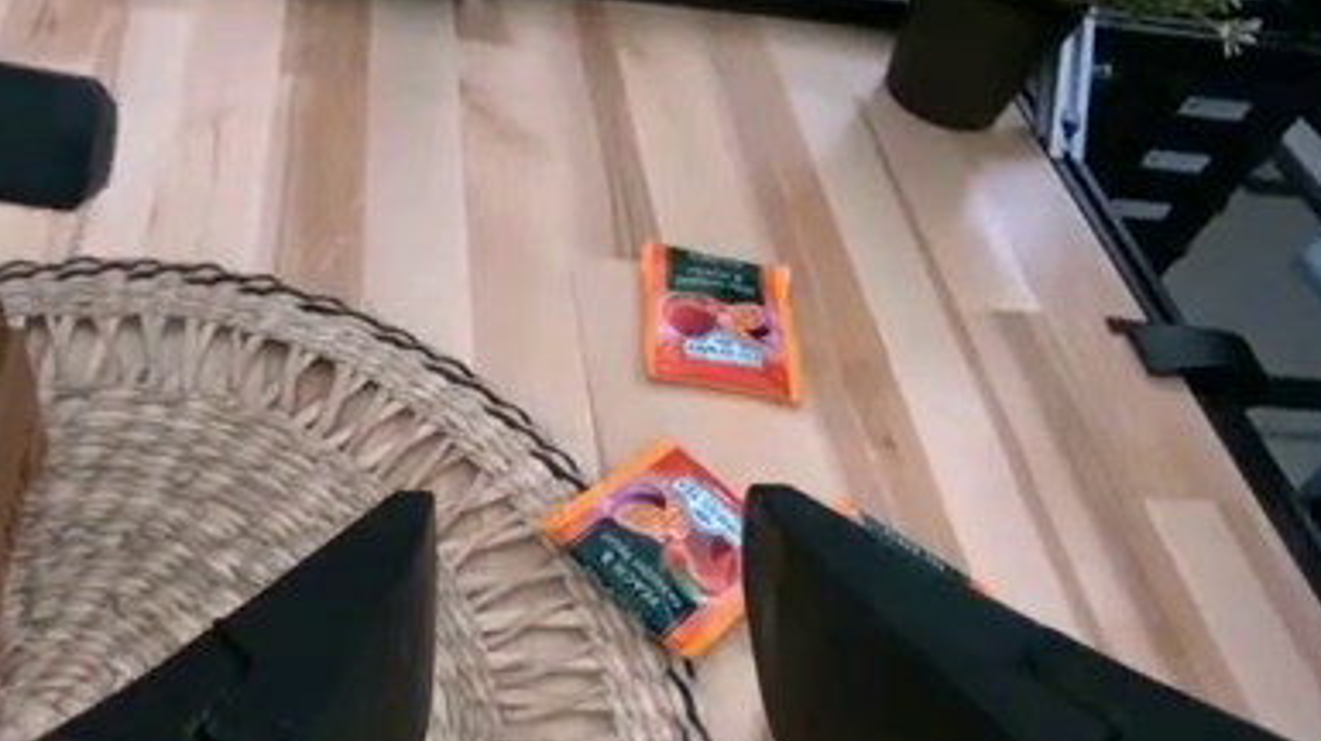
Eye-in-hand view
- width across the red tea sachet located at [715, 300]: 64 mm.
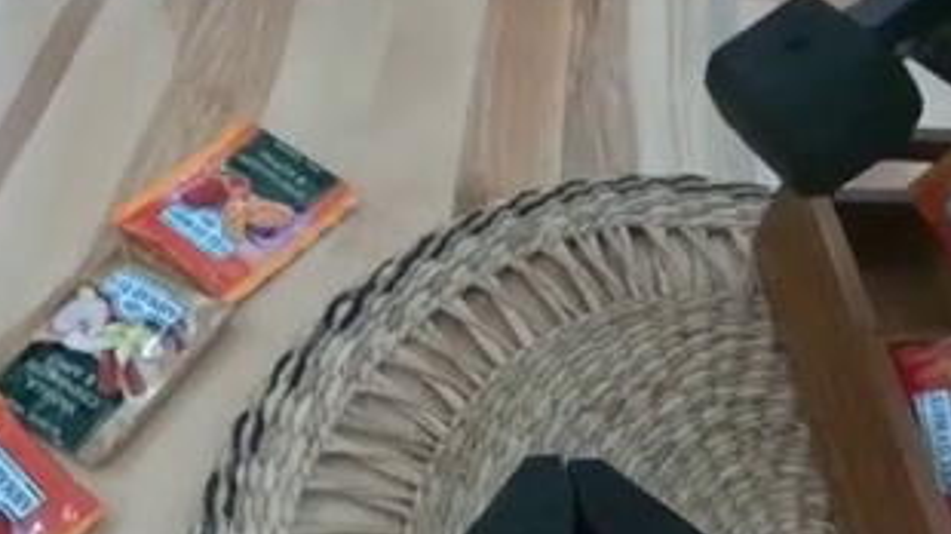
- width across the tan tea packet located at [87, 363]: 73 mm.
